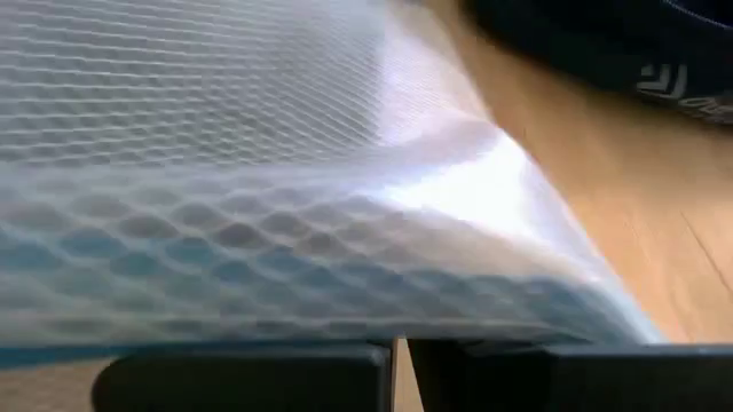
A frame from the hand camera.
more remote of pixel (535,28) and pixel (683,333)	pixel (535,28)
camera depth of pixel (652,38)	20.1 cm
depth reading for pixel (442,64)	21.4 cm
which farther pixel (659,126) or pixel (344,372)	pixel (659,126)
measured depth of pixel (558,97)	23.0 cm
